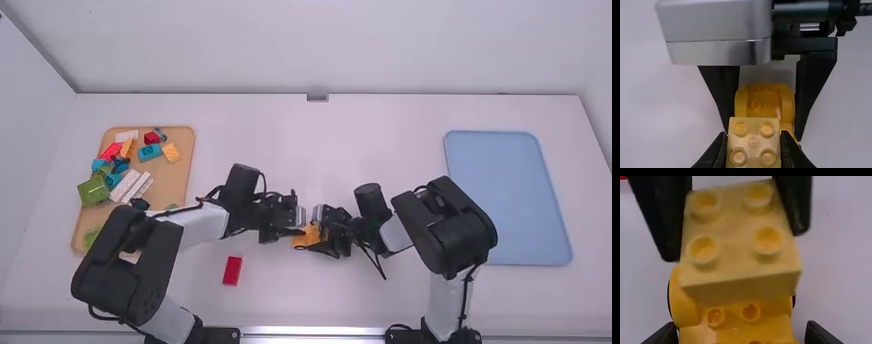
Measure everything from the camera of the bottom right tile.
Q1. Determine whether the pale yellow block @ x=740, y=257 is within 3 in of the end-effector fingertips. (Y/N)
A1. Y

